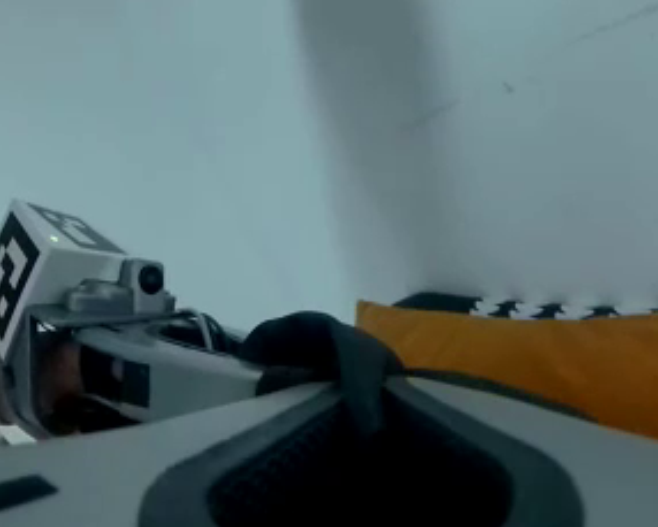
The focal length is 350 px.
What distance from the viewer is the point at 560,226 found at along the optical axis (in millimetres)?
329

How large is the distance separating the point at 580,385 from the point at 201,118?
107.8 cm

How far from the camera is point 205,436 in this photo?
3.20 inches

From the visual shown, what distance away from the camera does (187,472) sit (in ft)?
0.214

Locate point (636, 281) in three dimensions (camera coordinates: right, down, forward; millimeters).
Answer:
(318, 34, 286)

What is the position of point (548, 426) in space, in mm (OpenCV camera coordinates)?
(51, 42, 73)

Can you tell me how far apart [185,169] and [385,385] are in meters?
1.097

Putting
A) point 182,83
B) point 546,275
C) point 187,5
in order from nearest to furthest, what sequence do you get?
point 546,275 < point 187,5 < point 182,83

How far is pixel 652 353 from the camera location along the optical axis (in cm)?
19.6

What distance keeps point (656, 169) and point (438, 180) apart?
0.855ft

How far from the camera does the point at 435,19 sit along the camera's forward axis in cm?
29.5

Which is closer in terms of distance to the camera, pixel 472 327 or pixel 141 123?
pixel 472 327

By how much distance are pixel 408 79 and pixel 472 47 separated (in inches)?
3.92

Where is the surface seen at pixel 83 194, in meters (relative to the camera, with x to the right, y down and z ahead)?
(-0.734, -0.175, 0.931)

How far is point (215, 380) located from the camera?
0.153 m

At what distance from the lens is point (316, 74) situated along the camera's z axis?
1.613ft

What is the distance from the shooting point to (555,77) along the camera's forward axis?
0.790ft

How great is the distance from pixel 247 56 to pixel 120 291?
0.587 meters

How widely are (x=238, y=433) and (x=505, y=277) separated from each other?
0.438 meters

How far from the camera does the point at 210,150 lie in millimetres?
1049

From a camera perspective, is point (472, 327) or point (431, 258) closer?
point (472, 327)

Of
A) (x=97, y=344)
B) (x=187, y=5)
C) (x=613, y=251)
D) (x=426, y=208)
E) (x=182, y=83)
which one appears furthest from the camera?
(x=182, y=83)
